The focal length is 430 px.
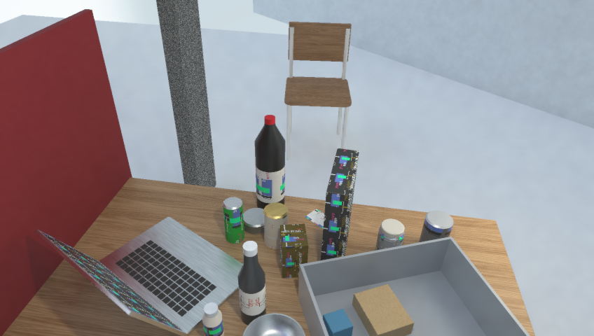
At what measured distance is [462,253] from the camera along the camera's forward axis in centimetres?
104.1

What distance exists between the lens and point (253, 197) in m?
1.38

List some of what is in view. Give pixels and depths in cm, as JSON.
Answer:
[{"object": "bottle", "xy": [270, 164], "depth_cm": 121.8}, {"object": "box", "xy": [382, 312], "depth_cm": 98.3}, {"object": "can", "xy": [436, 226], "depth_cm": 113.4}]

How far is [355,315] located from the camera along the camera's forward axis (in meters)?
1.02

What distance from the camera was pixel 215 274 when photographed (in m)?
1.10

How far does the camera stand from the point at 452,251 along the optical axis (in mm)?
1077

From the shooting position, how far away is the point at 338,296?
1.07 meters

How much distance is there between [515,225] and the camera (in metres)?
2.53

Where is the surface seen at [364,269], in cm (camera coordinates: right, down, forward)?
(16.7, 25.2, 105.9)

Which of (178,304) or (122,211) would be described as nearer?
(178,304)

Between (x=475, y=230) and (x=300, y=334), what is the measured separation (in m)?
0.65

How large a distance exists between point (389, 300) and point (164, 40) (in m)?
1.55

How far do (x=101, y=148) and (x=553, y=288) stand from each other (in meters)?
2.17

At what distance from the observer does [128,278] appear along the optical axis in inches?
42.67

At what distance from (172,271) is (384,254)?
1.782 ft

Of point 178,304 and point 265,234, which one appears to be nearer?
point 178,304

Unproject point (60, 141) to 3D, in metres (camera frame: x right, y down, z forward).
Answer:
(-0.598, -0.066, 1.082)

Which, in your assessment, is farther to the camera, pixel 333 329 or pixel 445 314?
pixel 445 314
